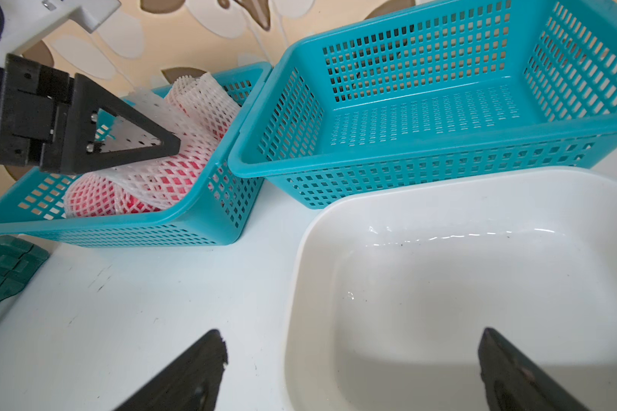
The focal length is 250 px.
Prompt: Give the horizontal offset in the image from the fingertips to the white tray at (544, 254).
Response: 16.6 cm right, roughly.

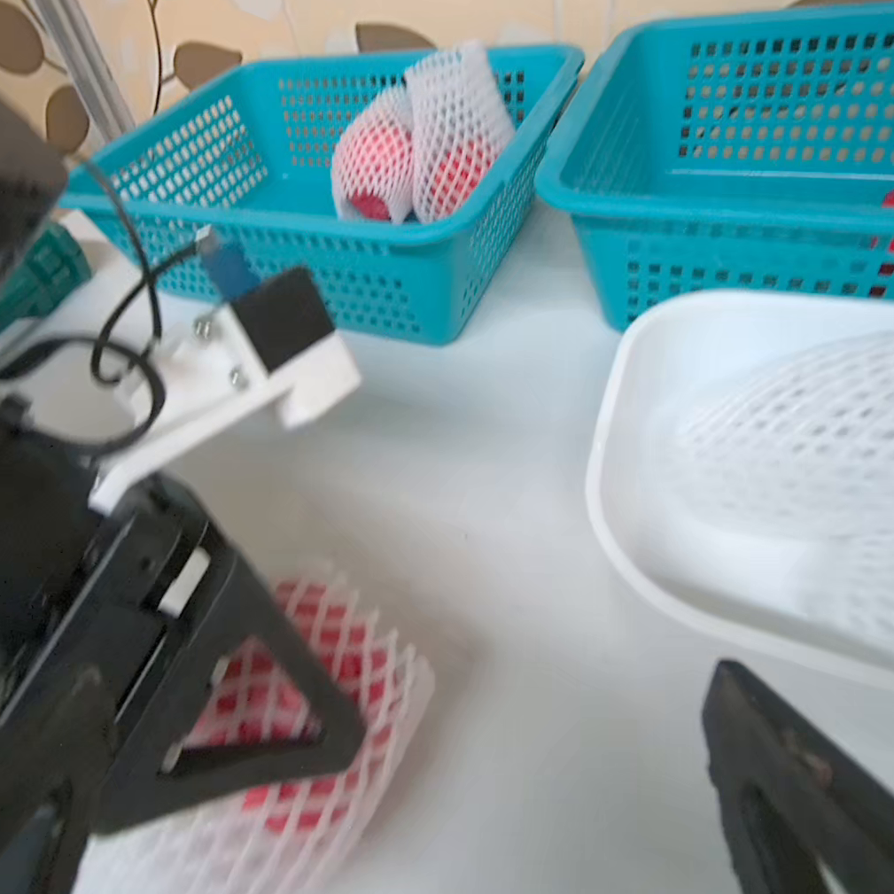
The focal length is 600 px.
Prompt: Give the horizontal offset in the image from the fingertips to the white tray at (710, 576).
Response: 13.0 cm right, roughly.

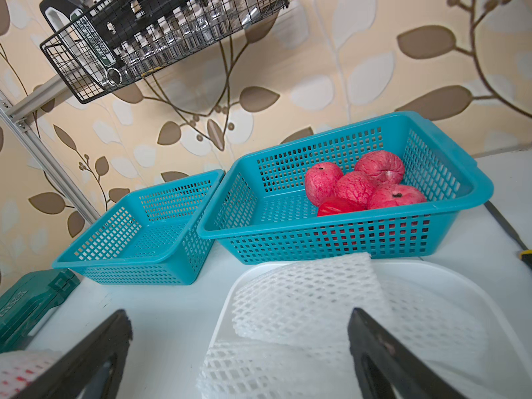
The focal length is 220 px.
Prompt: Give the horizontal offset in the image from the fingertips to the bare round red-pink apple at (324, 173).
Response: 15.6 cm right, roughly.

